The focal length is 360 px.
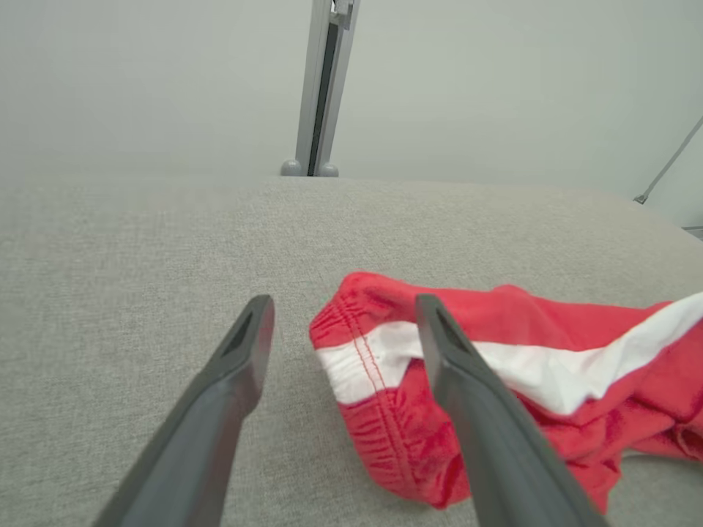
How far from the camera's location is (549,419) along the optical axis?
0.521 feet

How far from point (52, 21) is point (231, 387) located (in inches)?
25.43

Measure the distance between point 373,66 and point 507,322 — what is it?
601 mm

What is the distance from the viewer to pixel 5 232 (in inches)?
9.26

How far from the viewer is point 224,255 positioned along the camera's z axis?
0.25 metres

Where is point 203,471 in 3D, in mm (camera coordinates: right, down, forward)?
(-25, 35, 58)

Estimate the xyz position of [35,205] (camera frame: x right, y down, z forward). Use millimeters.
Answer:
(-239, -44, 266)

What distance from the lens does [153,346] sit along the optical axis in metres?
0.19

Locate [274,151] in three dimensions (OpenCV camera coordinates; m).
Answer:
(-0.145, -0.212, 0.687)

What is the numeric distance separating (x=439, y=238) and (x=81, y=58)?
0.56 meters

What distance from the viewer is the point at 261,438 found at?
0.16 meters

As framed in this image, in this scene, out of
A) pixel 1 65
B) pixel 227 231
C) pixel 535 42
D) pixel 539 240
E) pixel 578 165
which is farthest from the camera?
pixel 578 165

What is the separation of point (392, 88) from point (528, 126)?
350mm

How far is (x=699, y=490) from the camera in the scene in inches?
7.46

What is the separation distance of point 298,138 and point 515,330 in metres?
0.61

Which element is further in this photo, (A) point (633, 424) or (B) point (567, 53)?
(B) point (567, 53)

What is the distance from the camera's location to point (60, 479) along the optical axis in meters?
0.13

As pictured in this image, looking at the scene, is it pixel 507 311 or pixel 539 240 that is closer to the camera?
pixel 507 311

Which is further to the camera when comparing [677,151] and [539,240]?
[677,151]

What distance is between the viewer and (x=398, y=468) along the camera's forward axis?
4.91 inches

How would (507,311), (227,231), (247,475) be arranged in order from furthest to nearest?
(227,231)
(507,311)
(247,475)

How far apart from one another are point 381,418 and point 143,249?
205 mm

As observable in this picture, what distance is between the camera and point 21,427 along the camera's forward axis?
14.5 centimetres
